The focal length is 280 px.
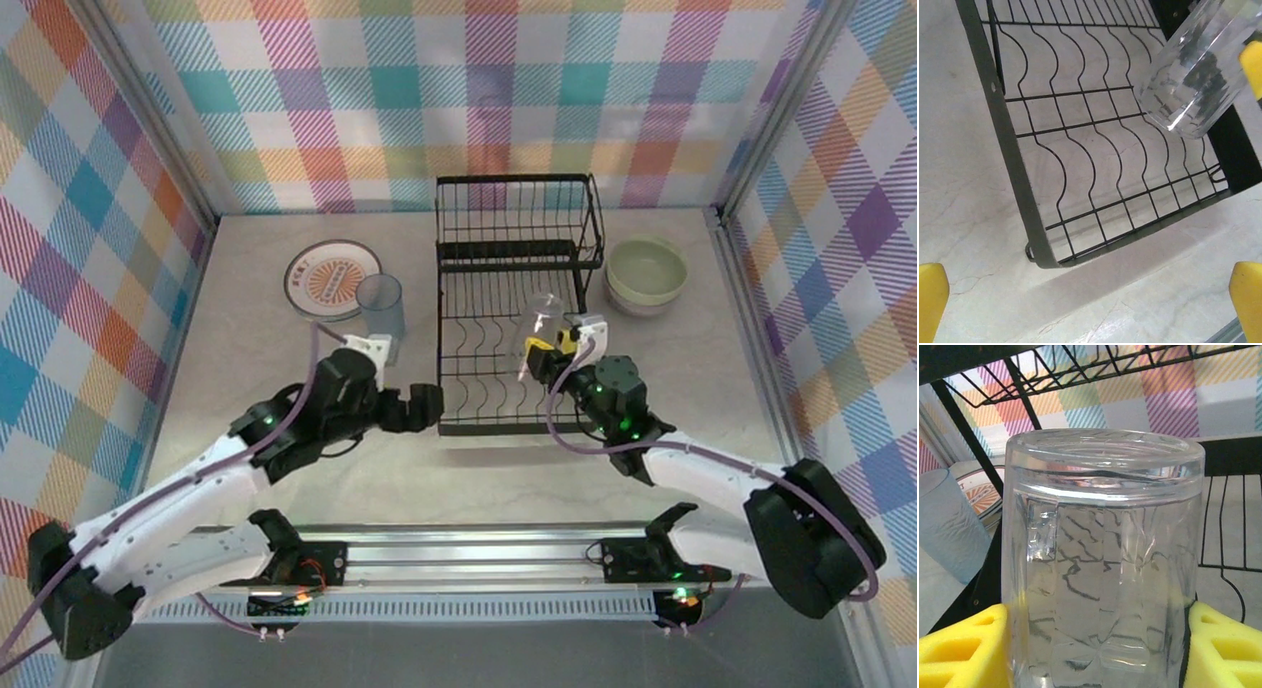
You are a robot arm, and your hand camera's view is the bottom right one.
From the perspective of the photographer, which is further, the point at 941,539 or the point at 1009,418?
the point at 1009,418

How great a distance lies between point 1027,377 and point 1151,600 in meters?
0.594

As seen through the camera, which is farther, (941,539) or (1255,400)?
(1255,400)

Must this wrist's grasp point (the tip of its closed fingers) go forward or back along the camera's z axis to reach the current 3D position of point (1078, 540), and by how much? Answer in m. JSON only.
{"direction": "back", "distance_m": 0.018}

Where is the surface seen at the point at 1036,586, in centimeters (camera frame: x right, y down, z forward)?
(-1.5, 1.9, 7.8)

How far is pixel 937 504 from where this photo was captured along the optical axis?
30.0 cm

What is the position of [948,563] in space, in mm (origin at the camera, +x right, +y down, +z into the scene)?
(-175, 58, 345)

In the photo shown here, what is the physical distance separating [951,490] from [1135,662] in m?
0.297

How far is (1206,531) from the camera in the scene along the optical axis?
31.9cm

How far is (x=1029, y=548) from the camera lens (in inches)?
3.12

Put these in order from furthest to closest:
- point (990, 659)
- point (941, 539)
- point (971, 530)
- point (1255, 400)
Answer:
point (1255, 400), point (971, 530), point (941, 539), point (990, 659)

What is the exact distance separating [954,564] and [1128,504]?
1.079ft

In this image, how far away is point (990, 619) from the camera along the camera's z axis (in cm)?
8.1

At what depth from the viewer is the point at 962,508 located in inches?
12.97

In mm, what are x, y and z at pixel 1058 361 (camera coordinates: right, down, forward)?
(-59, -288, 521)

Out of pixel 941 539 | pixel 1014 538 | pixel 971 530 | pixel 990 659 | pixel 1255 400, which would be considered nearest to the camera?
pixel 990 659

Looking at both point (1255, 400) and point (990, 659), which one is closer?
point (990, 659)

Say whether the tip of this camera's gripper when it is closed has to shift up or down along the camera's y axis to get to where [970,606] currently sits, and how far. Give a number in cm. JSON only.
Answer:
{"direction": "down", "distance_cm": 5.2}

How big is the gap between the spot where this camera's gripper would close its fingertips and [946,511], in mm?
274

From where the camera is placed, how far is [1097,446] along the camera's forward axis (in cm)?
10.9

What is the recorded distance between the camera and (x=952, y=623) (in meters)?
0.258

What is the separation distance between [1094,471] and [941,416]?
2.651ft

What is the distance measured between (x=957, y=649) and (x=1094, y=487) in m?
0.054

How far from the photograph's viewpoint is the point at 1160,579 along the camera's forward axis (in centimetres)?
7.9

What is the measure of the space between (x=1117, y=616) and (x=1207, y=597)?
0.703 ft

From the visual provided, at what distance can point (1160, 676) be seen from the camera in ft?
0.261

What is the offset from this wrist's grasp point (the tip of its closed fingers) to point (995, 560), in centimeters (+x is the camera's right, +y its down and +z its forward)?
(-10.3, 1.1, 20.6)
